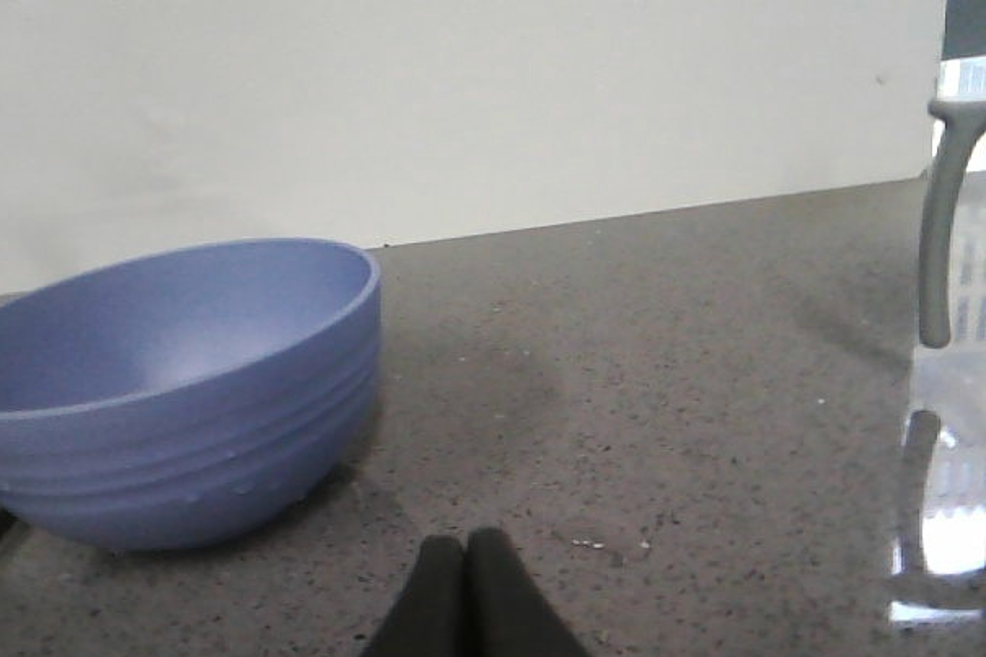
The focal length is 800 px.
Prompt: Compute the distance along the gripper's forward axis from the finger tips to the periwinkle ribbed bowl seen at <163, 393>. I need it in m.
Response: 0.087 metres

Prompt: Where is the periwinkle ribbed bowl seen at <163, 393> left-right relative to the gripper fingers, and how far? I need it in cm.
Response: 7.6 centimetres left

